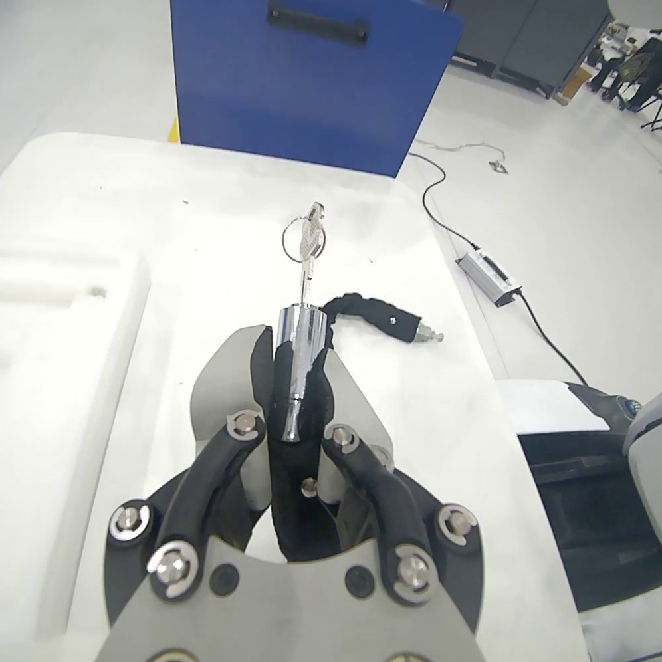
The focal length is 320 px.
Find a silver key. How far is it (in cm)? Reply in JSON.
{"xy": [308, 256], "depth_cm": 13.6}
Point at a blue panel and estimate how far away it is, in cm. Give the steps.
Pixel: (313, 81)
Endpoints: (176, 89), (436, 89)
Size in pixels = 436 - 176 = 260 px
Real size ≈ 40.9 cm
Distance = focal length · real size / size in pixels = 320 · 40.9 / 260 = 50.3 cm
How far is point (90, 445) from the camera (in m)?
0.222
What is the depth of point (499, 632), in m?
0.225
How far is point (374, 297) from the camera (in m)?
0.386
